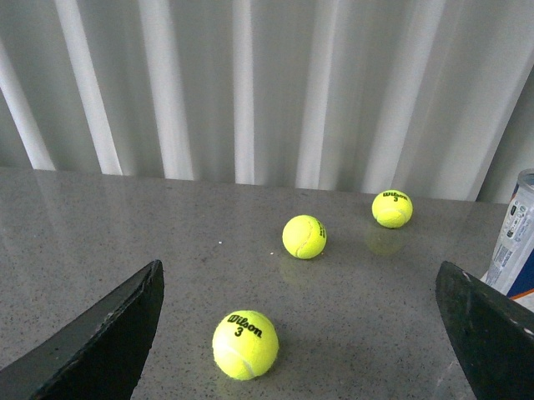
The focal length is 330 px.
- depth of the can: 0.33 meters.
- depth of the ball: 0.32 meters.
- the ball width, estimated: 0.07 meters.
